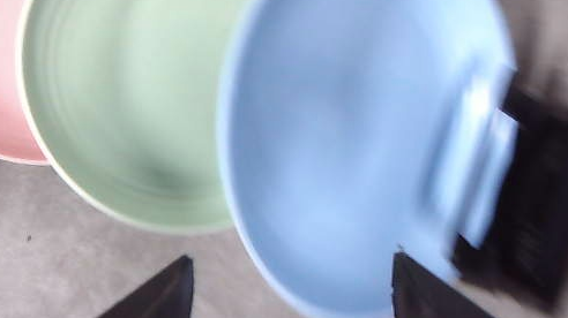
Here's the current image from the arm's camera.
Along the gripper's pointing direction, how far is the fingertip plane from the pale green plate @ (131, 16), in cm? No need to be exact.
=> 22 centimeters
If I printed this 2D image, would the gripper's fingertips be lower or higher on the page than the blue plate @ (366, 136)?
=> lower
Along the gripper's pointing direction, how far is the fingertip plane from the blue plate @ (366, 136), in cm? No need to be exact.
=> 16 centimeters
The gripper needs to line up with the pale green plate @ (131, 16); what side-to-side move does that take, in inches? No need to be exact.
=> 4 inches to the left
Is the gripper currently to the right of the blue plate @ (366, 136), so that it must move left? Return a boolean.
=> false
